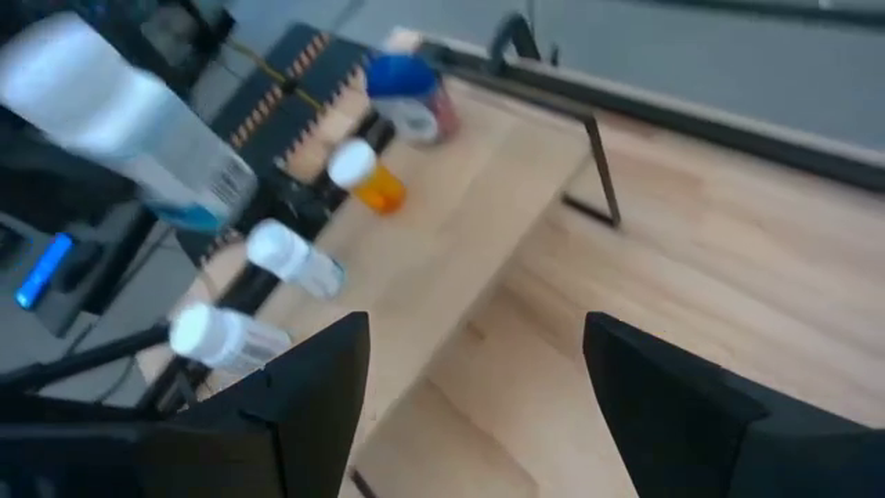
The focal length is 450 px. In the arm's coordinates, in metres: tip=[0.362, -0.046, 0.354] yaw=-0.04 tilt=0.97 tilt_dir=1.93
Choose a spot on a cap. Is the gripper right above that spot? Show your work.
Cap: pixel (354, 158)
Going straight down, the gripper lands at: (652, 450)
Gap right in the picture ≈ -0.176 m
Gap up in the picture ≈ 0.231 m
Picture right, in the arm's axes = (cos(yaw), sin(yaw)) = (cos(-0.04), sin(-0.04)) = (0.999, -0.040)
Picture up, in the arm's axes = (-sin(yaw), cos(yaw)) = (0.040, 0.999)
Move = gap right × picture right + gap up × picture up = -0.176 × (0.999, -0.040) + 0.231 × (0.040, 0.999) = (-0.167, 0.238) m
Target = tip + move = (0.362, -0.046) + (-0.167, 0.238) = (0.195, 0.192) m
Length of the move = √((-0.167)² + 0.238²) = 0.291 m
Lined up (within 0.02 m)? 0.291 ≥ 0.02, so no
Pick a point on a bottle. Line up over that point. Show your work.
Bottle: pixel (281, 251)
Going straight down, the gripper lands at: (652, 450)
Gap right in the picture ≈ -0.231 m
Gap up in the picture ≈ 0.144 m
Picture right, in the arm's axes = (cos(yaw), sin(yaw)) = (cos(-0.04), sin(-0.04)) = (0.999, -0.040)
Picture up, in the arm's axes = (-sin(yaw), cos(yaw)) = (0.040, 0.999)
Move = gap right × picture right + gap up × picture up = -0.231 × (0.999, -0.040) + 0.144 × (0.040, 0.999) = (-0.225, 0.153) m
Target = tip + move = (0.362, -0.046) + (-0.225, 0.153) = (0.137, 0.107) m
Length of the move = √((-0.225)² + 0.153²) = 0.272 m
Lined up already (within 0.02 m)? 0.272 ≥ 0.02, so no
